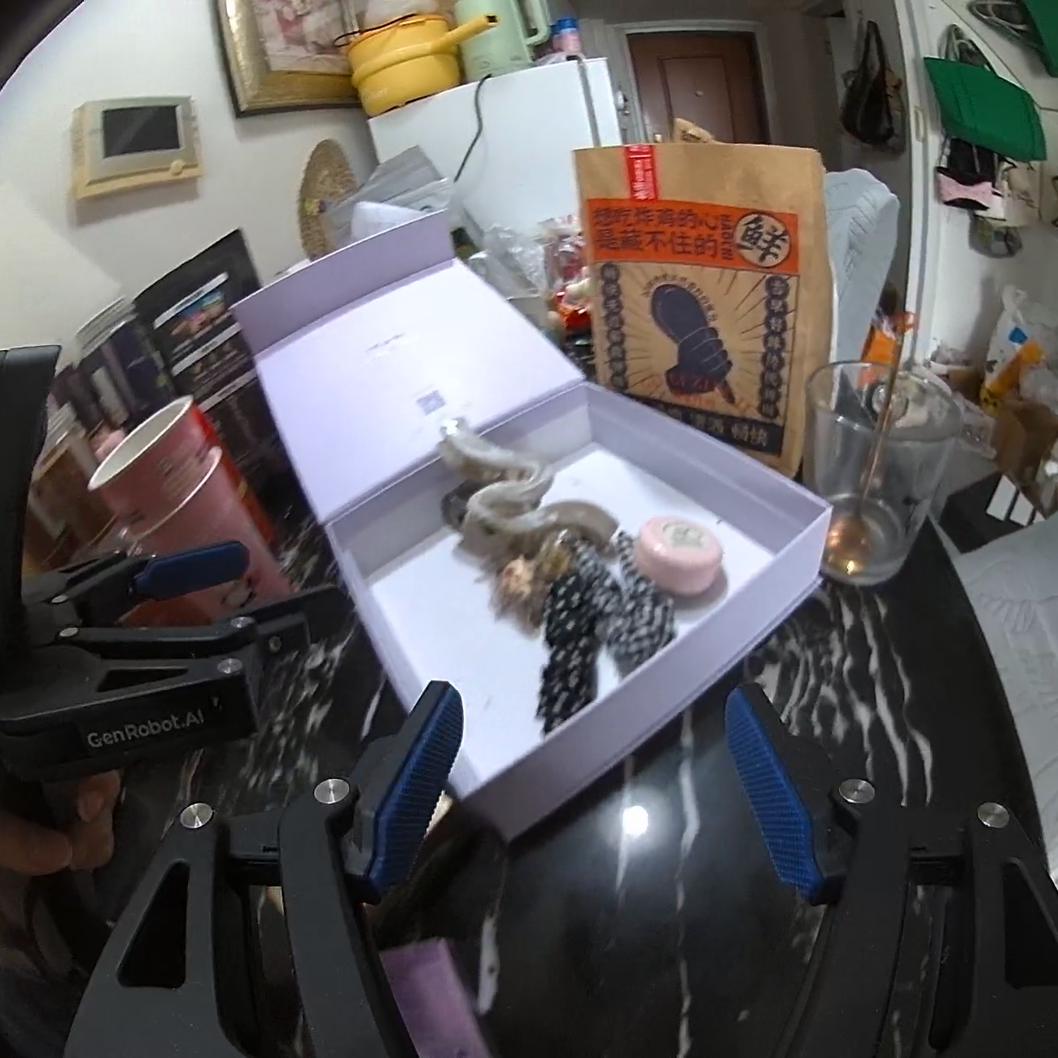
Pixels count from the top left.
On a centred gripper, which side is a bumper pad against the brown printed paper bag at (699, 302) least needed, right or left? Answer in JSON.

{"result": "left"}

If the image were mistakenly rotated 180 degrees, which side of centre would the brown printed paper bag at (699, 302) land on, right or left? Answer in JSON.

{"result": "left"}

